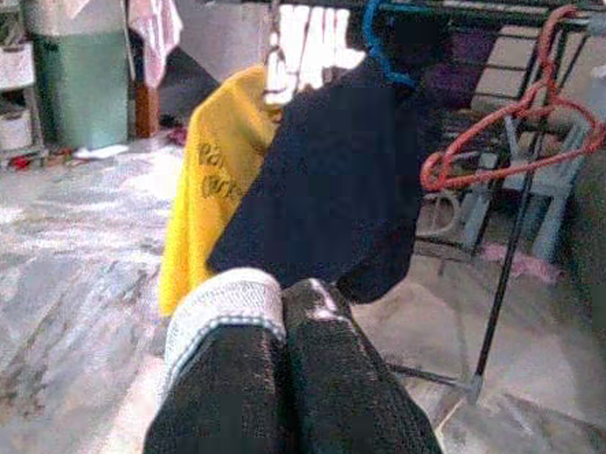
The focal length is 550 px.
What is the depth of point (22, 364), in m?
1.266
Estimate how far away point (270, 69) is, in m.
0.736
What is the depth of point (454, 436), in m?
1.147
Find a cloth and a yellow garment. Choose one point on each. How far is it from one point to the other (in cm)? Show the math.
Cloth: at (328, 212), depth ≈ 72.9 cm
Yellow garment: at (231, 127), depth ≈ 74.6 cm
Gap across the image ≈ 17.5 cm
Depth gap = 74.6 - 72.9 = 1.7 cm
Distance = √(gap across the image² + depth gap²) = √(17.5² + 1.7²) = 17.6 cm
